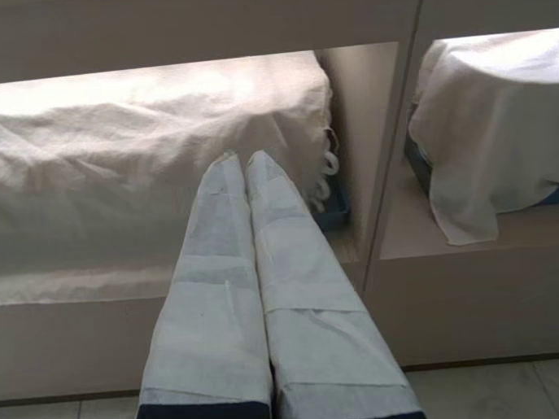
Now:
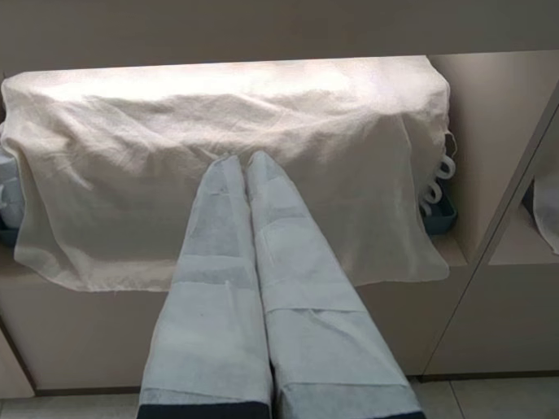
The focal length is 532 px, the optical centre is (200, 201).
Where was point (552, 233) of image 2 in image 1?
[449, 223]
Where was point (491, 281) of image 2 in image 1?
[388, 274]
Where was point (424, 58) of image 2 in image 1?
[308, 54]
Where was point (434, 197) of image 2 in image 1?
[322, 193]
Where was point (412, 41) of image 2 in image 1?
[228, 45]
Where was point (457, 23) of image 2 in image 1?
[268, 23]
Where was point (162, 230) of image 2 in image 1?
[52, 242]
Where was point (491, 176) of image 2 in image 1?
[365, 171]
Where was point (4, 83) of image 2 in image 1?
out of view
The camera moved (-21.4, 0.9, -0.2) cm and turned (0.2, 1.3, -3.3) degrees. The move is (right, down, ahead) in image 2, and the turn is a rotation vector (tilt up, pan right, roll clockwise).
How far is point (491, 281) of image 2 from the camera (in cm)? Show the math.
Match in image 1: (388, 274)
Lens distortion: small
Corrected for the turn = (388, 274) rotated by (-0.2, -1.3, 3.3) degrees = (370, 286)
Shift in x = 370 - 491 = -121 px
Pixels from centre = 370 - 200 = 170 px
Depth = (focal length × move right - pixels from centre × move ahead) / shift = (532 × (-21.4) - 170 × (-0.2)) / (-121) = (-11384.8 - (-34)) / (-121) = -11350.8 / (-121) = 93.8 cm
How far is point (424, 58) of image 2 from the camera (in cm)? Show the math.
Match in image 1: (308, 54)
Lens distortion: small
Corrected for the turn = (308, 54) rotated by (-0.2, -1.3, 3.3) degrees = (304, 63)
Shift in x = 304 - 424 = -120 px
Pixels from centre = 304 - 200 = 104 px
Depth = (focal length × move right - pixels from centre × move ahead) / shift = (532 × (-21.4) - 104 × (-0.2)) / (-120) = (-11384.8 - (-20.8)) / (-120) = -11364 / (-120) = 94.7 cm
